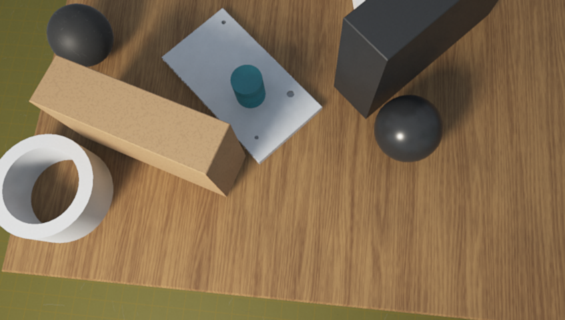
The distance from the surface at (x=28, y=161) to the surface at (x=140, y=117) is 0.16 m.
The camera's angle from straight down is 15°.
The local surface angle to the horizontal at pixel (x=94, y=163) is 90°.
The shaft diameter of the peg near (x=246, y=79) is 0.03 m.
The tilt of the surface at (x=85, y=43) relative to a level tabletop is 52°.
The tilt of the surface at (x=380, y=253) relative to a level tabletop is 0°.
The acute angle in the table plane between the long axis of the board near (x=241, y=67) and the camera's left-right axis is 48°.
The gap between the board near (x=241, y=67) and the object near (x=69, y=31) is 0.05 m.
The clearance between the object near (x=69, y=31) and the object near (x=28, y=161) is 0.08 m.
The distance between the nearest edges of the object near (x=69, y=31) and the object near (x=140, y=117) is 0.03 m.
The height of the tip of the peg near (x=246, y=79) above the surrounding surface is 0.04 m.
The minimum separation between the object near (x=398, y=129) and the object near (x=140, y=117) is 0.13 m.
